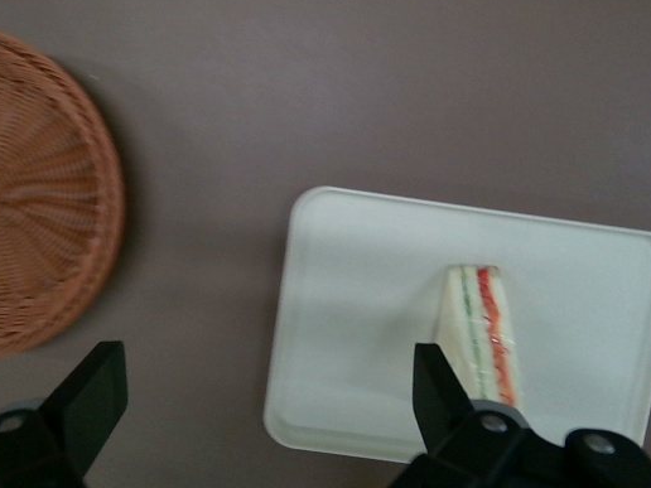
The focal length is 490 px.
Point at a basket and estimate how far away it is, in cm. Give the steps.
Location: (13, 191)
Endpoints: (13, 38), (13, 352)
Apparent span = 352 − 38 = 314 px
Actual span ≈ 27.3 cm
Distance from the camera = focal length × actual span ÷ apparent span = 490 × 27.3 ÷ 314 = 42.6 cm
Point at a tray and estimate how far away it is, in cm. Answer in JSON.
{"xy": [591, 289], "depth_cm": 47.6}
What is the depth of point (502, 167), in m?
0.47
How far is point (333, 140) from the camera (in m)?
0.47
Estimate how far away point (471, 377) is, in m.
0.41
